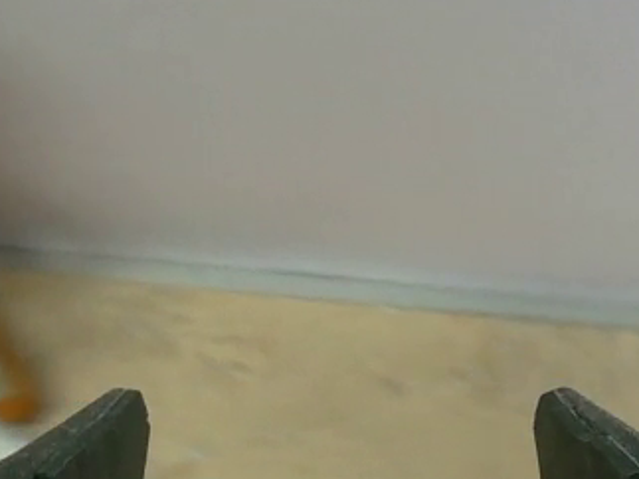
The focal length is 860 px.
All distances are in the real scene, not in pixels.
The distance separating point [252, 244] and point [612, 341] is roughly 12.0 in.
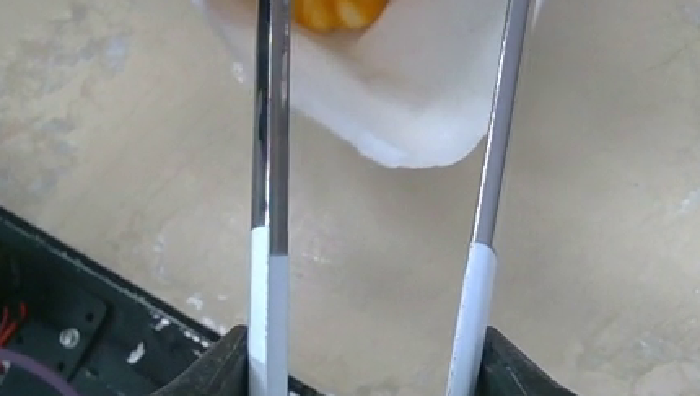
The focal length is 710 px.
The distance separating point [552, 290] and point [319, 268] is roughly 6.3 in.
